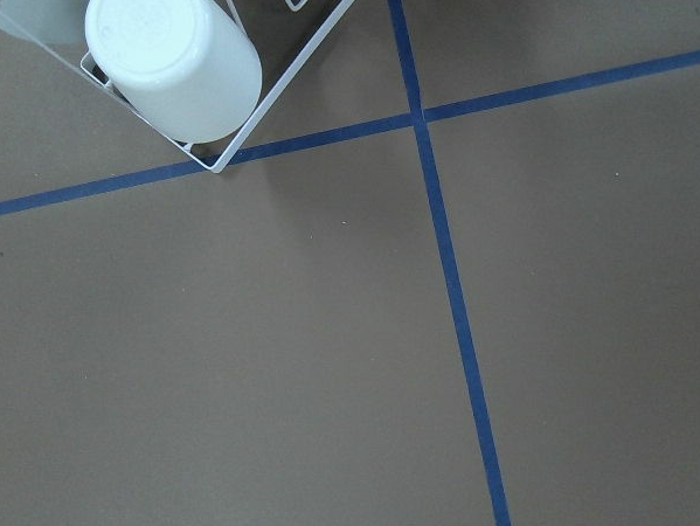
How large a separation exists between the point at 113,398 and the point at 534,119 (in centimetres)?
36.6

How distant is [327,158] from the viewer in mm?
397

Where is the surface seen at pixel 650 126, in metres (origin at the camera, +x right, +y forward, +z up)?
(0.210, 0.378, 0.095)

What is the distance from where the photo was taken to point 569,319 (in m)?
0.377

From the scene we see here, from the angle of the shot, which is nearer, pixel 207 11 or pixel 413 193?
pixel 207 11

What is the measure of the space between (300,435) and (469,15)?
32.6cm

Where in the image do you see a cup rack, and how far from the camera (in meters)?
(291, 75), 0.399 meters

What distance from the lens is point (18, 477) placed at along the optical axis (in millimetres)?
406

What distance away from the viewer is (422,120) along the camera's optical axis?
0.392 meters

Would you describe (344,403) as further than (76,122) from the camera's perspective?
No

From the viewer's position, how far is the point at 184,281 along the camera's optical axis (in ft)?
1.318

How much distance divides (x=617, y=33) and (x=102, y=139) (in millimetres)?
385

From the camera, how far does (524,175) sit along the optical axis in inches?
15.13

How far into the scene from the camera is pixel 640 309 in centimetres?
37.4

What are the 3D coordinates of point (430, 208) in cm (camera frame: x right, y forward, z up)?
(5.8, 38.9, 3.9)

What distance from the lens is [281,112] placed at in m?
0.401

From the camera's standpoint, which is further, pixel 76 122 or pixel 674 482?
pixel 76 122

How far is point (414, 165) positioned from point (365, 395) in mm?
168
